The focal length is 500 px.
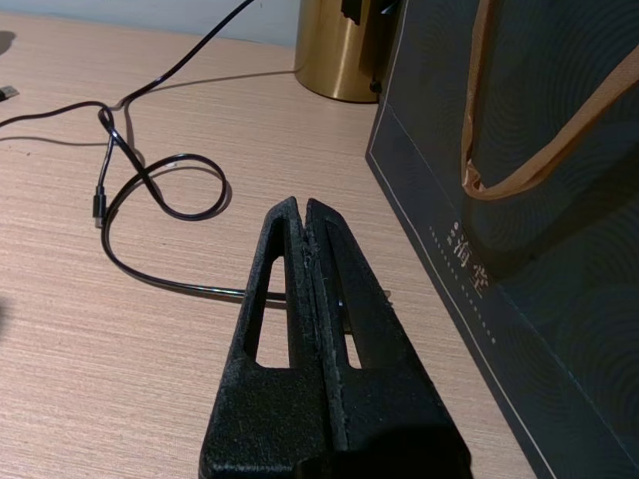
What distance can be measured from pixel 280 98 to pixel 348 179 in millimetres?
129

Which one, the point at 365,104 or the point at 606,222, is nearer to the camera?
the point at 606,222

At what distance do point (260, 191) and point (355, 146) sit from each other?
0.103 metres

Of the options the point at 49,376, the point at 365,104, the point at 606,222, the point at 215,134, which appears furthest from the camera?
the point at 365,104

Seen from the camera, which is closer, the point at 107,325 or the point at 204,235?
the point at 107,325

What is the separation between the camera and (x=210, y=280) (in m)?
0.300

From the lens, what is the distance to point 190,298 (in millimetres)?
288

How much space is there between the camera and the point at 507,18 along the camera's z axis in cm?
23.0

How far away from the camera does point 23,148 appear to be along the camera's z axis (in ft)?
1.207

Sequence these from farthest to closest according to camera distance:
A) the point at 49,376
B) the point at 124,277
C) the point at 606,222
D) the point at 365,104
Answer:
the point at 365,104
the point at 124,277
the point at 49,376
the point at 606,222

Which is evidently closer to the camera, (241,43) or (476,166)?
(476,166)

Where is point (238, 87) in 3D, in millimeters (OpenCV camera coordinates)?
(-78, -146, 478)

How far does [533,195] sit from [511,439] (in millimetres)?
122

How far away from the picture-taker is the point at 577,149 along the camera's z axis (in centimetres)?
20.2

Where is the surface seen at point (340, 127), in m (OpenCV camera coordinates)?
(0.018, -0.098, 0.445)

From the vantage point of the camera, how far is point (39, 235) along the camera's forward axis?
30.5 cm

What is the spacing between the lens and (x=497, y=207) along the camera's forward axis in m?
0.256

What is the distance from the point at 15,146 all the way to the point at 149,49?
7.95 inches

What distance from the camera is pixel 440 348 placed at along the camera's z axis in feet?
0.966

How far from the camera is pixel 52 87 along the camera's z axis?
437 mm

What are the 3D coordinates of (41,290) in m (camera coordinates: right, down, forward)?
(-0.161, 0.030, 0.276)

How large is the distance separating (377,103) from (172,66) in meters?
0.207

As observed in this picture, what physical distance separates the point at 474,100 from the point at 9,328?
10.41 inches
